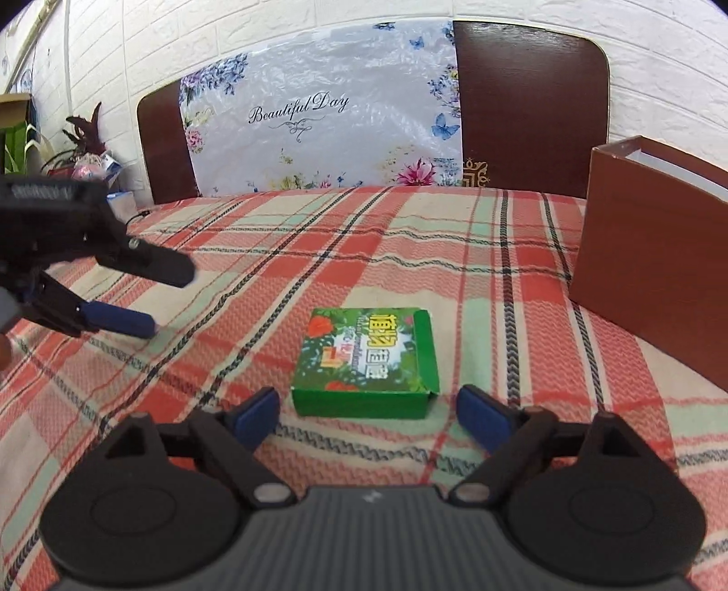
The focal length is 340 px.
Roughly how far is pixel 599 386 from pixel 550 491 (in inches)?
4.84

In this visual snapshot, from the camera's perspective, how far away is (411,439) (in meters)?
0.131

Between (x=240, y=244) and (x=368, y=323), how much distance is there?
221 millimetres

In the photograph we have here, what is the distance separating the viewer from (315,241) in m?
0.304

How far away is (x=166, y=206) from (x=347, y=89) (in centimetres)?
38.9

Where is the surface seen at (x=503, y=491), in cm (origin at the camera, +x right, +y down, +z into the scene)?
(2.7, 3.8, 5.3)

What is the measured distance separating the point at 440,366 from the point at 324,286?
108mm

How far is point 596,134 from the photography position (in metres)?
0.328

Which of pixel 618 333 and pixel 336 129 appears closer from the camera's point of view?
pixel 618 333

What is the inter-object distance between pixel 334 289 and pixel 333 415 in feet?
0.354

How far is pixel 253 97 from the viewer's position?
1.456 ft

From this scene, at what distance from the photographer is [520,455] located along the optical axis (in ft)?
0.212

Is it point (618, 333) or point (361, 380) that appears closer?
point (361, 380)

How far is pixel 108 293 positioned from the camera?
278mm

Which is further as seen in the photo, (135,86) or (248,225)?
(135,86)

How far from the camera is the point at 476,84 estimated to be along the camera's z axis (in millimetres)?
354

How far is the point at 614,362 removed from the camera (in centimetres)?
14.8

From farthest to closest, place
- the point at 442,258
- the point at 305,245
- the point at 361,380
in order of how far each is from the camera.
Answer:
the point at 305,245 → the point at 442,258 → the point at 361,380

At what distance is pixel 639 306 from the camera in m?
0.153

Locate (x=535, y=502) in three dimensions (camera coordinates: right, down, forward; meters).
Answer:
(0.030, 0.036, 0.046)

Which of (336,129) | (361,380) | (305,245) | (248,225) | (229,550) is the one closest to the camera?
(229,550)

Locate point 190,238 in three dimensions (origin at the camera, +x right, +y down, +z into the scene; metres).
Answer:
(-0.205, -0.069, 0.362)

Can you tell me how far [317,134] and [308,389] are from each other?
0.419m
